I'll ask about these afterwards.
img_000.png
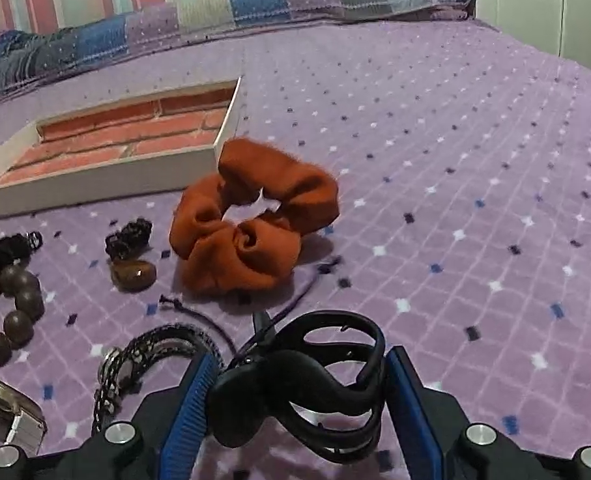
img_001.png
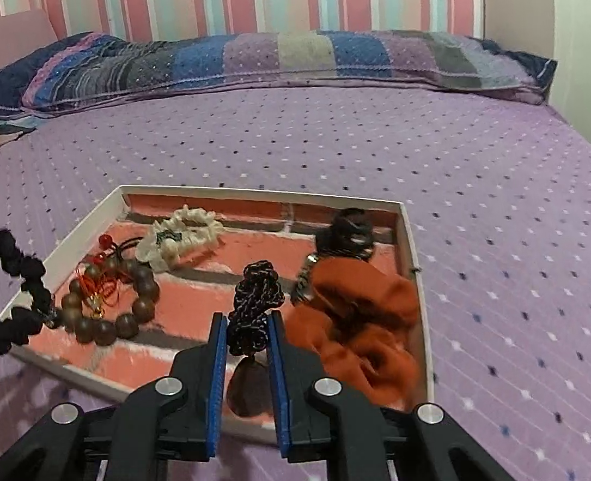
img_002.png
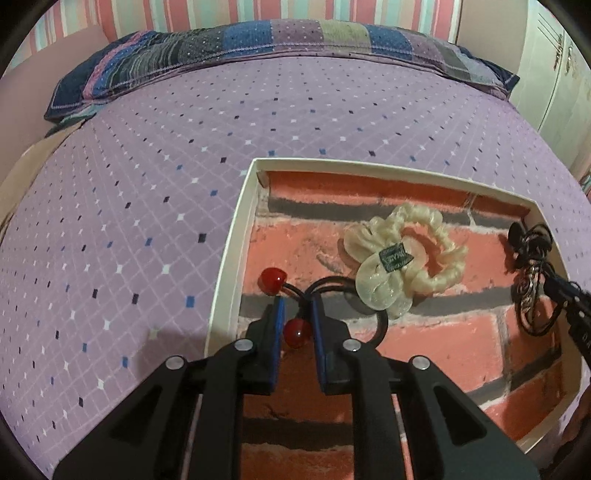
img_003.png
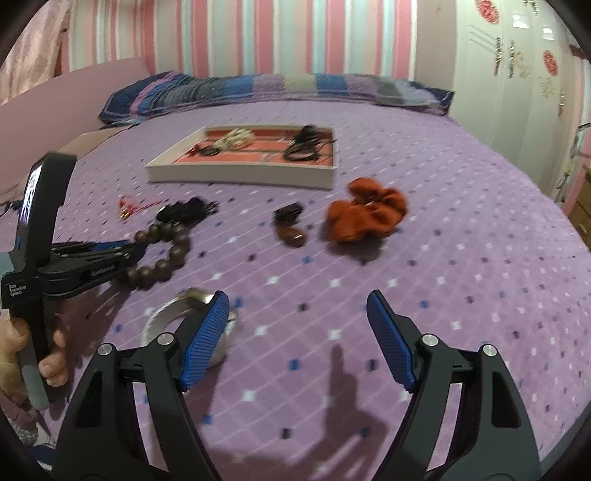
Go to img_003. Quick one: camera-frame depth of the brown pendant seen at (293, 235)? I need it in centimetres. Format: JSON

{"value_cm": 22.4}

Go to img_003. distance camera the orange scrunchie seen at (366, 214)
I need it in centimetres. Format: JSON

{"value_cm": 19.7}

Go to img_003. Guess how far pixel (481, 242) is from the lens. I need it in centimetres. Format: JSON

{"value_cm": 21.9}

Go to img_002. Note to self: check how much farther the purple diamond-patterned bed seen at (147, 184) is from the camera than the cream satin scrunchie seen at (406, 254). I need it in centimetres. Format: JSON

{"value_cm": 7.4}

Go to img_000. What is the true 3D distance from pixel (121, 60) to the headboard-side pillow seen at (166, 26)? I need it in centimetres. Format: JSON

{"value_cm": 16.3}

